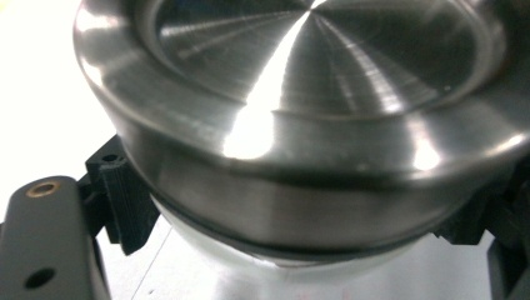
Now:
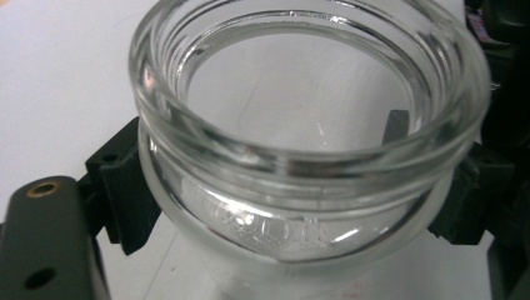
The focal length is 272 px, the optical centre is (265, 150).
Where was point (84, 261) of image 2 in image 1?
on the gripper
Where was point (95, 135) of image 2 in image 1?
[88, 144]
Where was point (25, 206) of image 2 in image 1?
on the gripper
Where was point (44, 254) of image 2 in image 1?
on the gripper
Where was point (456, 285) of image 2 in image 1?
out of view
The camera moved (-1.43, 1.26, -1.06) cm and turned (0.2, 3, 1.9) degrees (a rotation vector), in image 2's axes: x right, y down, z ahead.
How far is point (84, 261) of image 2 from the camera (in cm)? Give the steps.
Same point in image 1: it moves with the camera, so can't triangulate
Depth ≈ 5.1 cm
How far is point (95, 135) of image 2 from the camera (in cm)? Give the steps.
Same point in image 1: (88, 144)
Lens distortion: small
With the camera's turn undone = (88, 144) rotated by (-0.2, -3, -1.9) degrees = (67, 151)
Disparity in x = 67 - 95 = -28 px
Pixels from centre = 67 - 265 = -198 px
Depth = (focal length · move right - pixels from centre · move ahead) / disparity = (272 · (-1.43) - (-198) · (-1.06)) / (-28) = (-388.96 - 209.88) / (-28) = -598.84 / (-28) = 21.4 cm
